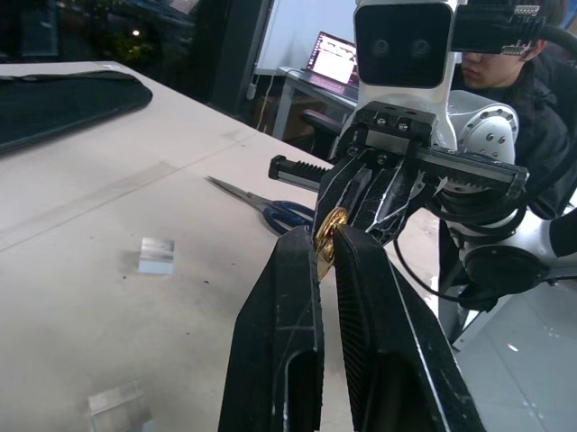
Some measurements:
point column 254, row 204 vs point column 516, row 27 depth delta (mm) = 330
point column 489, row 234 depth estimate (mm) = 292
lens-to-point column 141, row 395 distance (mm) = 229
straight-line distance point column 489, row 234 to point column 141, row 395 (mm) = 286
estimated depth of point column 155, row 236 (mm) = 359
